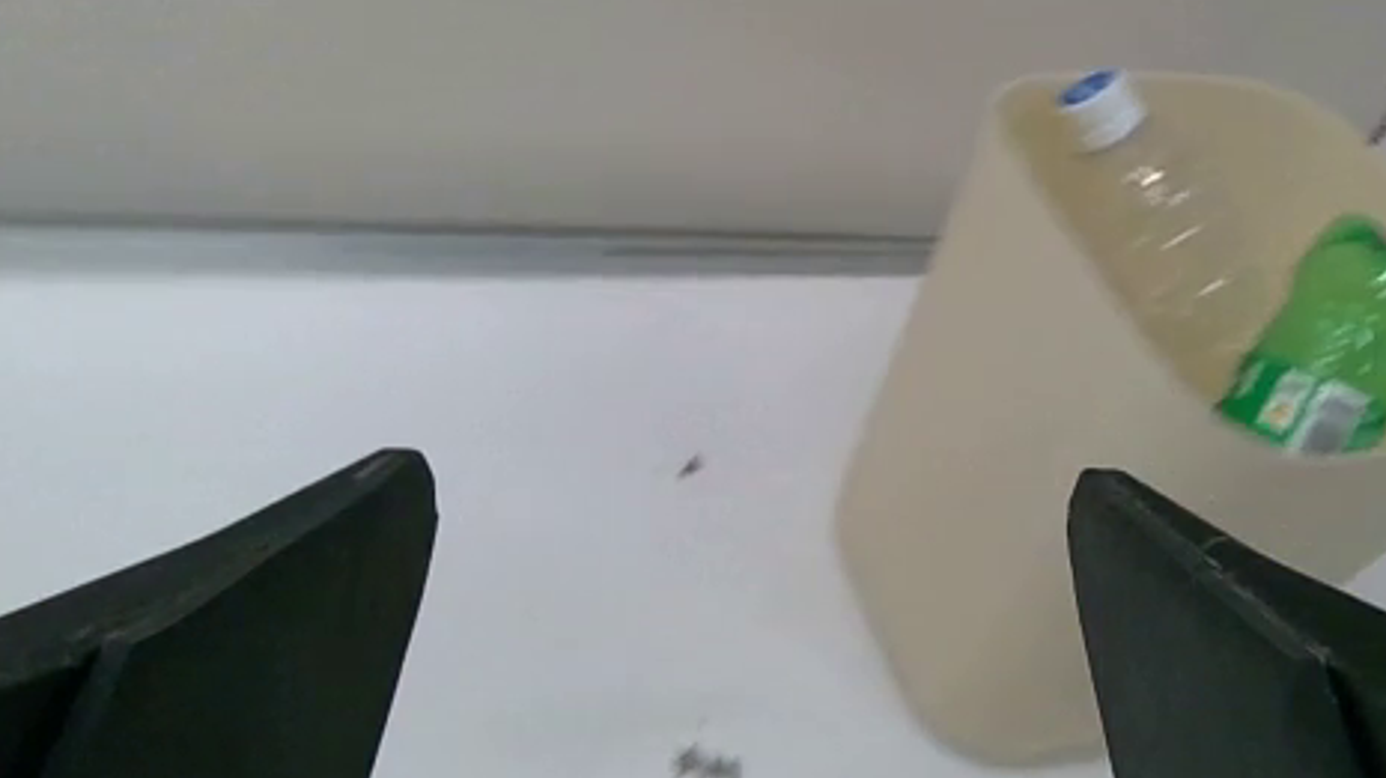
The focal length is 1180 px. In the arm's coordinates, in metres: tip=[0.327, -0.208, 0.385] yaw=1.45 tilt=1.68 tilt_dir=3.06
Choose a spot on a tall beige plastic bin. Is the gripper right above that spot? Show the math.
Tall beige plastic bin: at (988, 532)
Going straight down, the gripper lands: below the picture
Error right in the picture ~ 0.159 m
Error up in the picture ~ 0.201 m
Picture right, in the arm's axes = (cos(yaw), sin(yaw)) = (cos(1.45), sin(1.45)) = (0.121, 0.993)
Picture up, in the arm's axes = (-sin(yaw), cos(yaw)) = (-0.993, 0.121)
Move = error right * picture right + error up * picture up = 0.159 * (0.121, 0.993) + 0.201 * (-0.993, 0.121) = (-0.180, 0.182) m
New position = tip + move = (0.327, -0.208) + (-0.180, 0.182) = (0.147, -0.026) m
Distance to move = sqrt((-0.180)**2 + 0.182**2) = 0.256 m
Lined up (within 0.02 m)? 0.256 >= 0.02, so no
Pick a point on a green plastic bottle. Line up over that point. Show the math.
Green plastic bottle: at (1342, 338)
Going straight down, the gripper lands: below the picture
Error right in the picture ~ 0.256 m
Error up in the picture ~ 0.230 m
Picture right, in the arm's axes = (cos(yaw), sin(yaw)) = (cos(1.45), sin(1.45)) = (0.121, 0.993)
Picture up, in the arm's axes = (-sin(yaw), cos(yaw)) = (-0.993, 0.121)
Move = error right * picture right + error up * picture up = 0.256 * (0.121, 0.993) + 0.230 * (-0.993, 0.121) = (-0.197, 0.282) m
New position = tip + move = (0.327, -0.208) + (-0.197, 0.282) = (0.130, 0.074) m
Distance to move = sqrt((-0.197)**2 + 0.282**2) = 0.344 m
Lined up before moving (within 0.02 m)? 0.344 >= 0.02, so no
